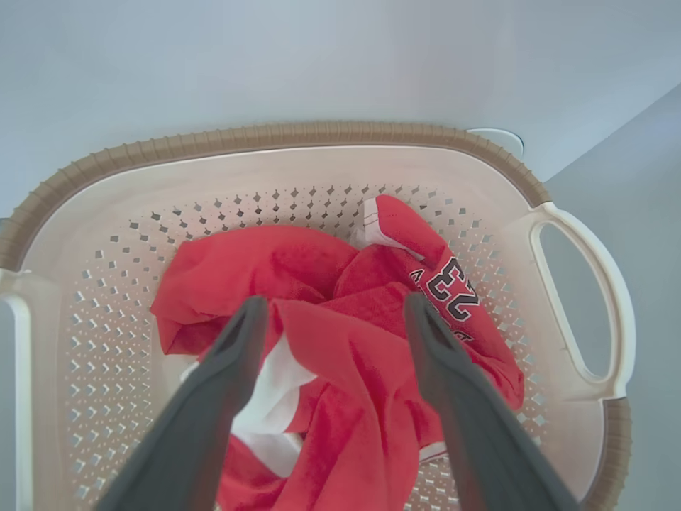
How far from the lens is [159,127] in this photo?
169 mm

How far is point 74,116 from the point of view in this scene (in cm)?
15.2

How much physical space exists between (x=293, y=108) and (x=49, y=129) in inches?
4.61

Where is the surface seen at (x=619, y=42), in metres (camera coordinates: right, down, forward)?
(0.136, -0.103, 0.161)

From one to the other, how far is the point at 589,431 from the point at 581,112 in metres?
0.184

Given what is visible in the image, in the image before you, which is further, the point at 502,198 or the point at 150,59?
the point at 502,198

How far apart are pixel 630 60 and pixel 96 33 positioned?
247 mm

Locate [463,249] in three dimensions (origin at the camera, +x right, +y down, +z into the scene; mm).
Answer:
(81, -4, 232)

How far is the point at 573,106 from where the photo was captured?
0.677 ft

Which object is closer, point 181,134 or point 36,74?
point 36,74

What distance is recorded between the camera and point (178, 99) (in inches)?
6.03

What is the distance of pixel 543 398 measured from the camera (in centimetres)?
19.5

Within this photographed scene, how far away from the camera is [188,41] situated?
0.128 m

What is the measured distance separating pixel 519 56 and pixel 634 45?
0.201ft

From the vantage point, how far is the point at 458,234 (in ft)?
0.755

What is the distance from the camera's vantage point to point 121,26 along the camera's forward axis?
0.118m

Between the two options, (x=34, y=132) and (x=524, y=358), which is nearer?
(x=34, y=132)

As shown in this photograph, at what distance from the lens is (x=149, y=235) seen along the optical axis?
213 mm

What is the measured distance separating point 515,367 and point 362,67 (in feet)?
0.588

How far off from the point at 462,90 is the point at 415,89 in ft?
0.090

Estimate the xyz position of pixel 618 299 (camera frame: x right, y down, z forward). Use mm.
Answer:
(126, 20, 157)
